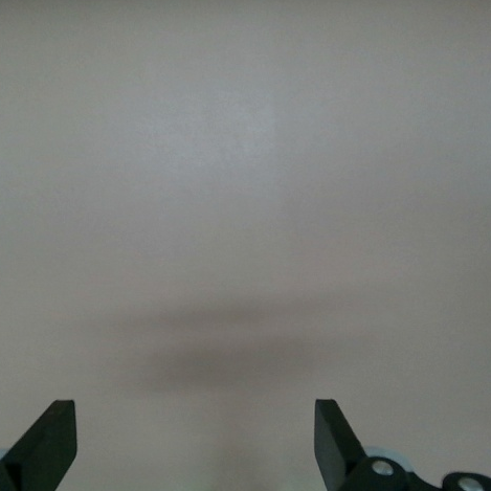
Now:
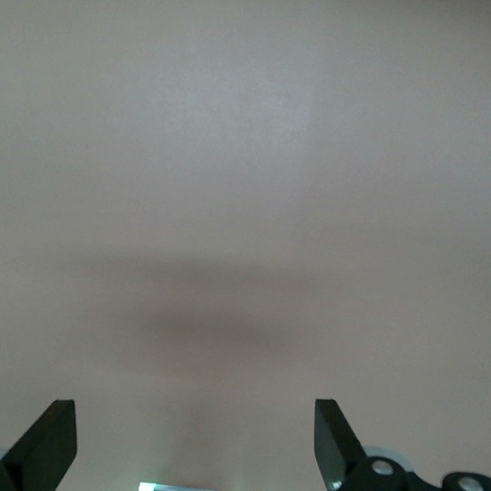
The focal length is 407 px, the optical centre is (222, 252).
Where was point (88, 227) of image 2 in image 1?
[88, 264]
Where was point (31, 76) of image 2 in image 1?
[11, 135]
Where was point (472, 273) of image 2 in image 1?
[469, 231]
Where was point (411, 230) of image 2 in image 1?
[398, 202]
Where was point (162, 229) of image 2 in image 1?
[158, 251]
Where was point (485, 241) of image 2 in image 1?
[473, 197]
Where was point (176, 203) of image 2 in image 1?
[166, 223]
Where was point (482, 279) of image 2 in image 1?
[479, 235]
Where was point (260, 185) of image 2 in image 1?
[241, 190]
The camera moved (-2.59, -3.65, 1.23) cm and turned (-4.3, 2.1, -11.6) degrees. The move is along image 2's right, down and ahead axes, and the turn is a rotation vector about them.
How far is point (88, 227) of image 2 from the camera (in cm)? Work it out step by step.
Match in image 1: (88, 264)
Lens distortion: small
Corrected for the turn = (88, 264) rotated by (4.3, -2.1, 11.6) degrees = (74, 204)
Parallax in y = 204 - 227 = -23 px
Pixels from centre = 204 - 252 = -48 px
Depth = (focal length * move down - pixels from centre * move ahead) / parallax = (407 * (-3.65) - (-48) * 1.23) / (-23) = (-1485.55 - (-59.04)) / (-23) = -1426.51 / (-23) = 62.0 cm
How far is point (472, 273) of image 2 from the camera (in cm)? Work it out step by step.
Match in image 1: (469, 231)
Lens distortion: small
Corrected for the turn = (469, 231) rotated by (4.3, -2.1, 11.6) degrees = (452, 249)
Parallax in y = 249 - 273 = -24 px
Pixels from centre = 249 - 252 = -3 px
Depth = (focal length * move down - pixels from centre * move ahead) / parallax = (407 * (-3.65) - (-3) * 1.23) / (-24) = (-1485.55 - (-3.69)) / (-24) = -1481.86 / (-24) = 61.7 cm
